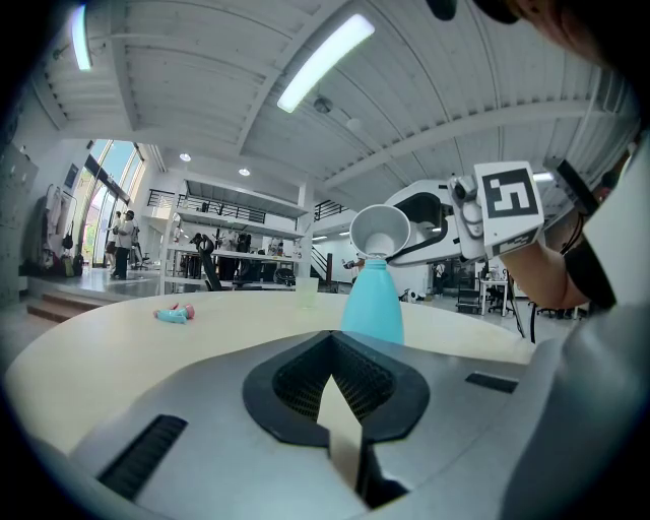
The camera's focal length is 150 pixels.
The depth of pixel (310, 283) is 49.6 centimeters.
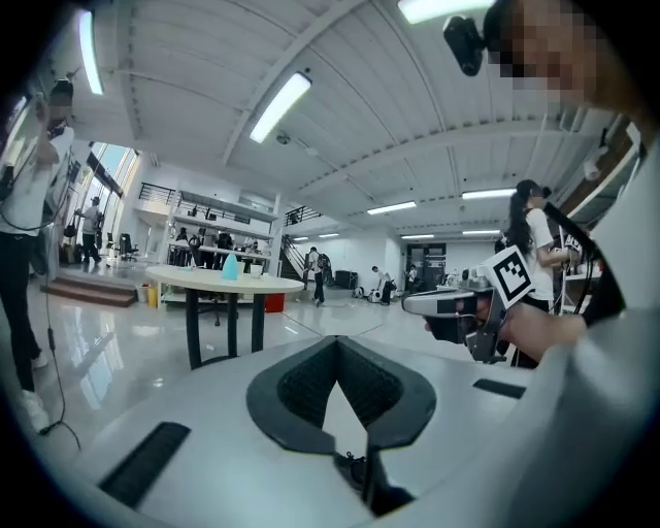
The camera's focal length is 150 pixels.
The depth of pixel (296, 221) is 640.5 centimeters.
